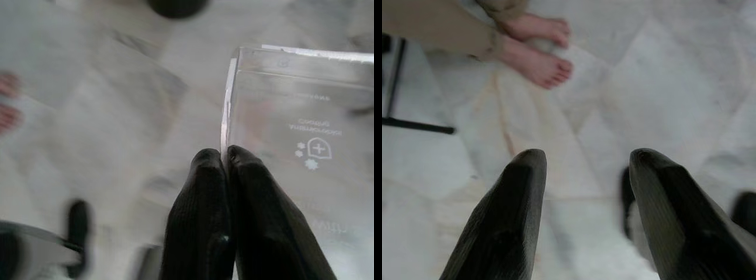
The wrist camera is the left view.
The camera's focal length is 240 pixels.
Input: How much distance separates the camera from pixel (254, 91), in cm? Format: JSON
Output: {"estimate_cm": 13.1}
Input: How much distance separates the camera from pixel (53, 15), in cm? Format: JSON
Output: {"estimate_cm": 85.2}
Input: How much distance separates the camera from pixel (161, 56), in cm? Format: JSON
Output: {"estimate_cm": 81.2}
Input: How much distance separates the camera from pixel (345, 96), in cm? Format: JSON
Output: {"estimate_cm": 12.8}
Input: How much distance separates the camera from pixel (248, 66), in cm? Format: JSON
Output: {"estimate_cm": 13.3}
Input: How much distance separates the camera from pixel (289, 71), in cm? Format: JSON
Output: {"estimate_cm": 13.1}
